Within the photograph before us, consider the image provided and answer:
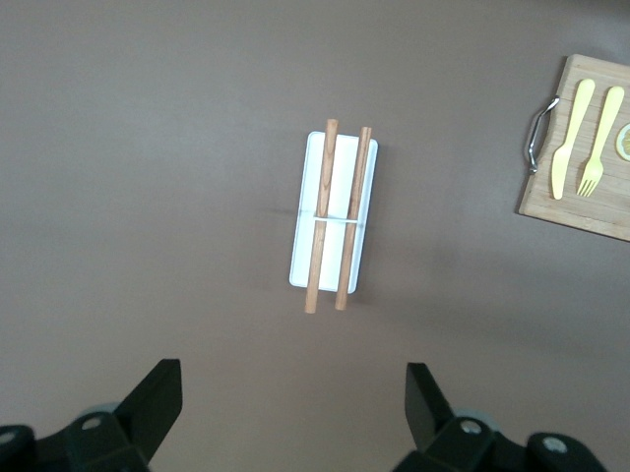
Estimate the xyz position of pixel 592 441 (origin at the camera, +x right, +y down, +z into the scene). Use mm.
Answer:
(453, 333, 627)

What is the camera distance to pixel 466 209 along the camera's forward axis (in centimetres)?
58.9

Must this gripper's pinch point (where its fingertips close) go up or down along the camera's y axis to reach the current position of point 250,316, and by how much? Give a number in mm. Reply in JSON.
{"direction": "down", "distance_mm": 61}

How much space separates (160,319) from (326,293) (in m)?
0.275

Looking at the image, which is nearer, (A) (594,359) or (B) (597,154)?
(B) (597,154)

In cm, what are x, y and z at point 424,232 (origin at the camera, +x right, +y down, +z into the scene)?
(16.6, -1.2, 59.5)

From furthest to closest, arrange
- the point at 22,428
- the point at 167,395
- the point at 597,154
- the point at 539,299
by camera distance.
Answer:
1. the point at 539,299
2. the point at 597,154
3. the point at 167,395
4. the point at 22,428

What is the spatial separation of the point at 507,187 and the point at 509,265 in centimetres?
12.3

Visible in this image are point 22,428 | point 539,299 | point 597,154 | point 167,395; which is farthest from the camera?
point 539,299

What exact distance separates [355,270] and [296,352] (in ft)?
0.549

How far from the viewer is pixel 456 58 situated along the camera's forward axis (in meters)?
0.562

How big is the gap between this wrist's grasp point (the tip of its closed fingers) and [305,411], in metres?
0.523

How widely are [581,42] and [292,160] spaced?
0.457 meters

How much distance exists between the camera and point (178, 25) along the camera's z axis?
567mm

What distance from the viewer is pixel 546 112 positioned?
1.849ft

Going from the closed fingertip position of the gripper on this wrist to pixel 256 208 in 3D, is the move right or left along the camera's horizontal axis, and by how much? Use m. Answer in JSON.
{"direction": "left", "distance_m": 0.086}

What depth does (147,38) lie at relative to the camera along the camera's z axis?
570 mm

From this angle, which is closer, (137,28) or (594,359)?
(137,28)

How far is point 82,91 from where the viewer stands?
582 millimetres

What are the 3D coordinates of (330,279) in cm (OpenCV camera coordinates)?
(1.9, 6.1, 59.2)

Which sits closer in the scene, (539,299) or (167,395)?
(167,395)

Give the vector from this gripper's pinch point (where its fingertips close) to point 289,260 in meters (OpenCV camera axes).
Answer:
(-0.034, -0.031, 0.442)

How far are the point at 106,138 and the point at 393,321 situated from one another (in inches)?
21.09

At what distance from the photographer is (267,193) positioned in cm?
59.4

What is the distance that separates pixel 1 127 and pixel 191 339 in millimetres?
446

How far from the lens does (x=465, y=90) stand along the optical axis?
0.567 meters

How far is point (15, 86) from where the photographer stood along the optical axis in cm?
58.4
